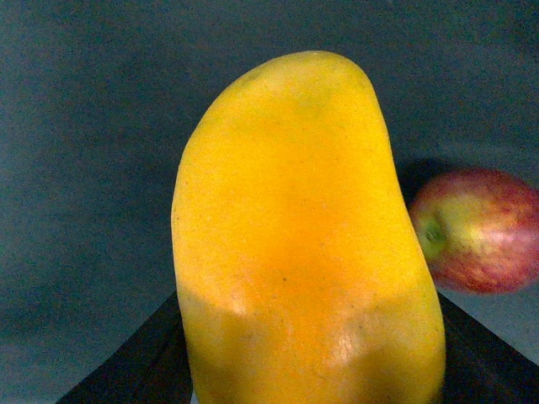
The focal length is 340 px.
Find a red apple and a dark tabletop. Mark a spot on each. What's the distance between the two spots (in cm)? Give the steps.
Red apple: pixel (480, 231), depth ≈ 16.9 cm
Dark tabletop: pixel (76, 151), depth ≈ 26.8 cm
Difference across the image ≈ 26.9 cm
Depth difference = 26.8 - 16.9 = 9.9 cm
Straight-line distance = sqrt(difference across the image^2 + depth difference^2) = sqrt(26.9^2 + 9.9^2) = 28.7 cm
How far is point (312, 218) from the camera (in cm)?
6.8
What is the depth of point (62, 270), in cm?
25.0
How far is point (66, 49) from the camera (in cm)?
28.9
